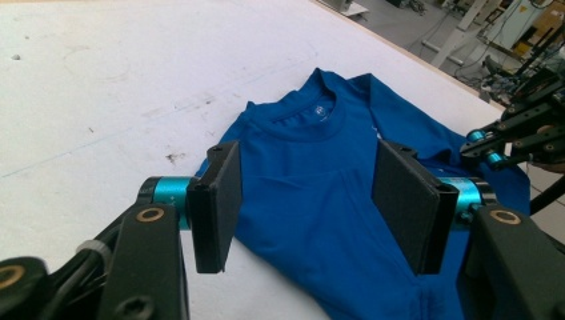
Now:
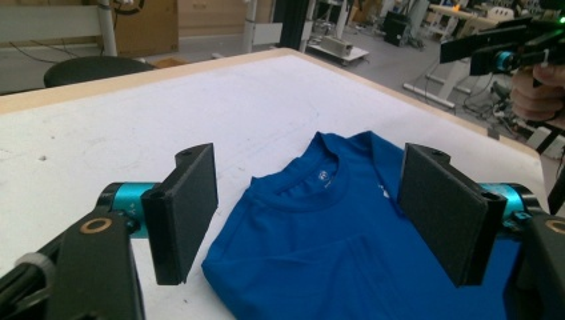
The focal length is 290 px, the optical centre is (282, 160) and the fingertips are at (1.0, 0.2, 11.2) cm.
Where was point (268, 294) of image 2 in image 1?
[262, 209]
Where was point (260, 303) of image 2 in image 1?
[254, 217]
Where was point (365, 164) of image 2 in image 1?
[362, 106]
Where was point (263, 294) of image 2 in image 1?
[256, 208]
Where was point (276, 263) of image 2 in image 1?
[270, 183]
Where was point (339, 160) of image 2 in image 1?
[336, 98]
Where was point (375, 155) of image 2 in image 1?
[372, 98]
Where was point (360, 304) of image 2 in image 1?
[348, 227]
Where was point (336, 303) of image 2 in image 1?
[326, 224]
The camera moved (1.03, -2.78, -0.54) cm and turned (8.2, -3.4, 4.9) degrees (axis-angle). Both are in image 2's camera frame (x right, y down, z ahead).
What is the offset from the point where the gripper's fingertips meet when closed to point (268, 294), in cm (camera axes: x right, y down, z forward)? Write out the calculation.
In image 1: (262, 209)
Lens distortion: small
With the camera's turn undone = (262, 209) rotated by (-8.2, 3.4, -4.9) degrees = (285, 254)
Disparity in y = 254 - 294 = -40 px
Pixels from centre = 254 - 160 = 94 px
Depth = (focal length * move down - pixels from centre * move ahead) / disparity = (290 * (-2.78) - 94 * (-0.54)) / (-40) = (-806.2 - (-50.76)) / (-40) = -755.44 / (-40) = 18.9 cm
Right of the camera = (x - centre x) * depth / focal length = (268 - 282) * 18.9 / 290 = -0.9 cm
Down from the camera = (y - centre y) * depth / focal length = (294 - 160) * 18.9 / 290 = 8.7 cm
From the fingertips = (right, down, depth) - fingertips = (-0.9, 8.7, 18.9) - (1.0, 0.2, 11.2) = (-1.9, 8.5, 7.7) cm
Between the fingers? no
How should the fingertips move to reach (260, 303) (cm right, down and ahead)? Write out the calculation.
In image 1: (254, 217)
Lens distortion: small
With the camera's turn undone = (254, 217) rotated by (-8.2, 3.4, -4.9) degrees = (277, 263)
Disparity in y = 263 - 303 = -40 px
Pixels from centre = 263 - 160 = 103 px
Depth = (focal length * move down - pixels from centre * move ahead) / disparity = (290 * (-2.78) - 103 * (-0.54)) / (-40) = (-806.2 - (-55.62)) / (-40) = -750.58 / (-40) = 18.8 cm
Right of the camera = (x - centre x) * depth / focal length = (260 - 282) * 18.8 / 290 = -1.4 cm
Down from the camera = (y - centre y) * depth / focal length = (303 - 160) * 18.8 / 290 = 9.3 cm
From the fingertips = (right, down, depth) - fingertips = (-1.4, 9.3, 18.8) - (1.0, 0.2, 11.2) = (-2.4, 9.1, 7.6) cm
Between the fingers? no
